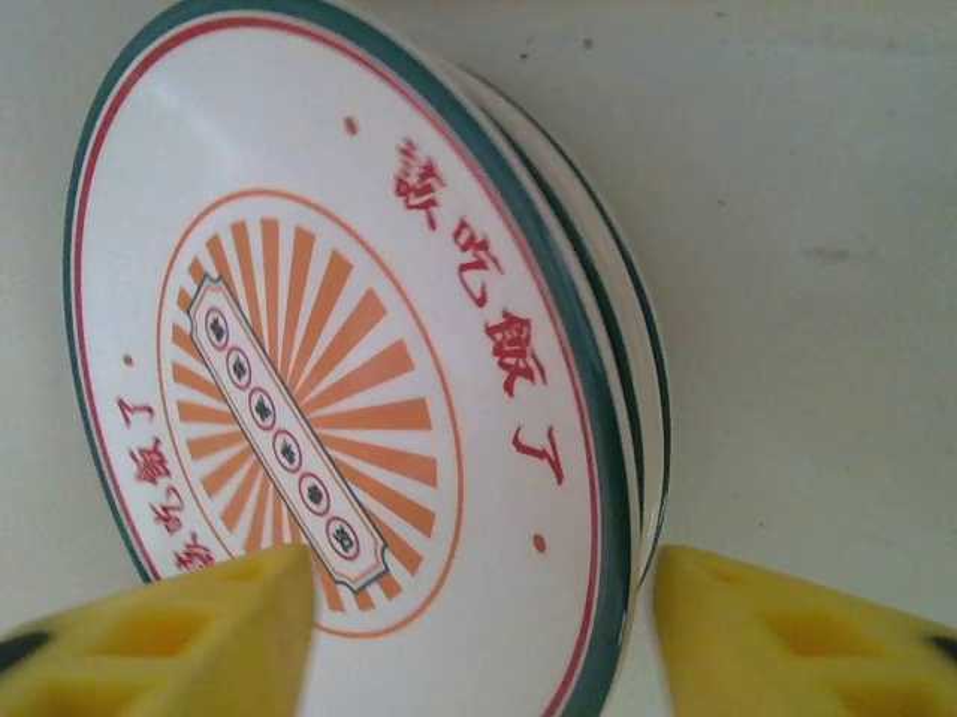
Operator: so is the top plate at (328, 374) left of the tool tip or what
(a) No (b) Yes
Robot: b
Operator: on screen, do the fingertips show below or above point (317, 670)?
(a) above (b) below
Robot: a
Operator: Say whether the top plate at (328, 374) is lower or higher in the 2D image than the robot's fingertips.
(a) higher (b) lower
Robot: a
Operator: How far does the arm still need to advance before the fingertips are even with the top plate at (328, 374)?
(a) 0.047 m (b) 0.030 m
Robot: a
